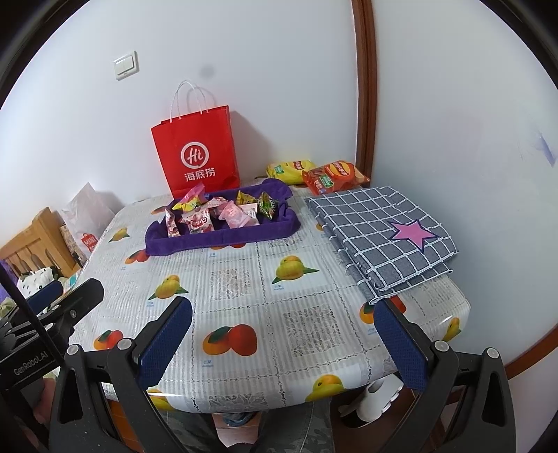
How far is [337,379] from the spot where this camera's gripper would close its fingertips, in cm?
19.8

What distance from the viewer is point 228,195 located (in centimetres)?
60.9

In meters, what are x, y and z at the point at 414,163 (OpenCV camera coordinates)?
(0.387, -0.217, 0.523)

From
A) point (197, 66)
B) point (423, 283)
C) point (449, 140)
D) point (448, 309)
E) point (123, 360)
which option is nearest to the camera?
point (123, 360)

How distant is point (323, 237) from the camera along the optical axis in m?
0.46

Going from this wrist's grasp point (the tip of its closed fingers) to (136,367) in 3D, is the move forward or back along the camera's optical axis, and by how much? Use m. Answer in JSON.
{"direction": "back", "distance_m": 0.074}

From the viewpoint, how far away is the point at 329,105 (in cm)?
64.4

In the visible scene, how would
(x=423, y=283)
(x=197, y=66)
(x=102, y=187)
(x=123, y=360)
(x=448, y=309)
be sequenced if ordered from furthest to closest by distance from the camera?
(x=102, y=187) > (x=197, y=66) > (x=423, y=283) > (x=448, y=309) > (x=123, y=360)

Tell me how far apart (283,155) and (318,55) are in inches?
15.72

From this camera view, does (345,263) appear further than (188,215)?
No

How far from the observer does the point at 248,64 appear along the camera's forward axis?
0.51 meters

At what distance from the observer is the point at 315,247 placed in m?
0.44

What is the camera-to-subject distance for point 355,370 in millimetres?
239

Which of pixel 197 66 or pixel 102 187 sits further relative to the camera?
pixel 102 187

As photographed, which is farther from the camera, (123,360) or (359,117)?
(359,117)

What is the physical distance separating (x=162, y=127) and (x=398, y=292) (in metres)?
0.69

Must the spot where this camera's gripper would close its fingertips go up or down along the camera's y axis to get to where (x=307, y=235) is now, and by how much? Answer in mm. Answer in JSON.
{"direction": "up", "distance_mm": 41}

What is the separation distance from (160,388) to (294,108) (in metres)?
0.81

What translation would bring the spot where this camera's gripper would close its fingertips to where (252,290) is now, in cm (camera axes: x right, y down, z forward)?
(-5.4, 5.4, 23.0)

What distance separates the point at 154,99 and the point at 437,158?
33.74 inches

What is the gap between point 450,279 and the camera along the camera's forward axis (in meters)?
0.33

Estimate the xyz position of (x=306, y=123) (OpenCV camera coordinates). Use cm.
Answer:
(8.0, -40.2, 67.7)

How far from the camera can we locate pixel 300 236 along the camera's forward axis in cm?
47.6

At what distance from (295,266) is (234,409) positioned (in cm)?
27.3

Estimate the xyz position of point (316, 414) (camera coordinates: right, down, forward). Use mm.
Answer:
(58, 312, 278)

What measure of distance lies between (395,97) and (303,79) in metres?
0.31

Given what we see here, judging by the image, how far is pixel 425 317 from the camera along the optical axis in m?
0.28
